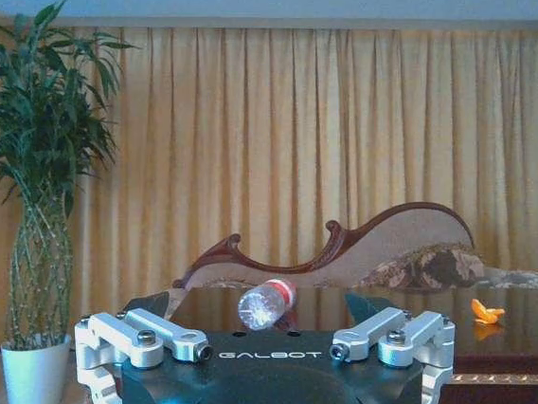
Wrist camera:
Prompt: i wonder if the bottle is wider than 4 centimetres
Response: yes

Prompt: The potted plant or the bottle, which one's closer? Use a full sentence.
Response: Between the potted plant and the bottle, the nearer to the camera turns out to be the bottle.

